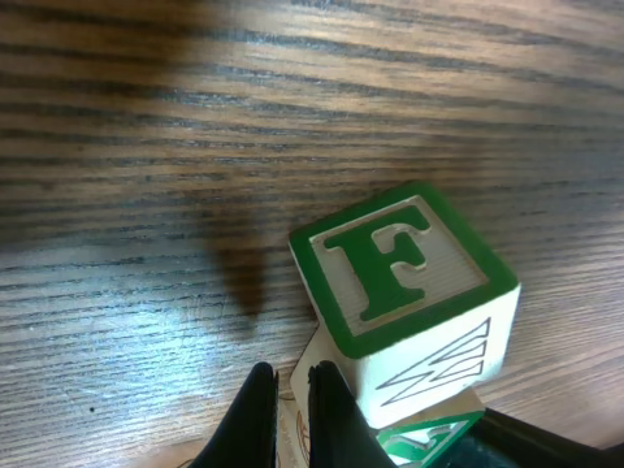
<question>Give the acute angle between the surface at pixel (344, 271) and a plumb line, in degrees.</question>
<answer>Around 10°.</answer>
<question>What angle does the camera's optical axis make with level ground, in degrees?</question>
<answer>Around 44°.</answer>
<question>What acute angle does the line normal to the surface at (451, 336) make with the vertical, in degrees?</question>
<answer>Around 4°.</answer>
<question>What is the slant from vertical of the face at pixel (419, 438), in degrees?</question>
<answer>Around 84°.</answer>
